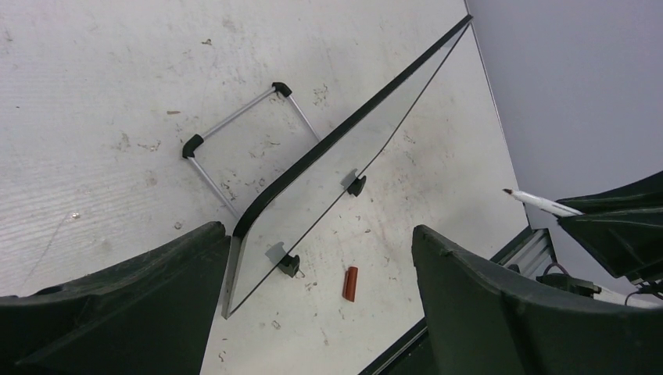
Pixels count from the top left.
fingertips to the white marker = 233 millimetres
